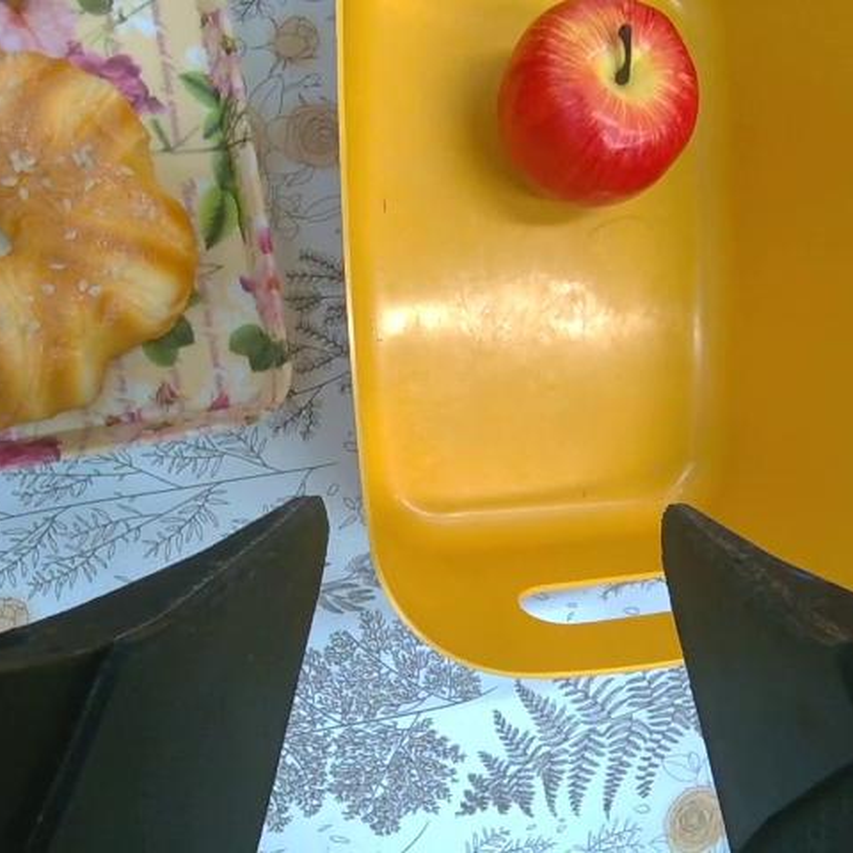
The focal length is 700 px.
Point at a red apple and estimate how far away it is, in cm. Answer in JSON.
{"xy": [596, 107], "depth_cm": 25.7}
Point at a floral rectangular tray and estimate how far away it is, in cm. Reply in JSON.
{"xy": [217, 372], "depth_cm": 28.7}
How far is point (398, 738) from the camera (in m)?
0.324
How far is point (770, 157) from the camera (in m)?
0.314
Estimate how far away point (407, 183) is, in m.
0.304
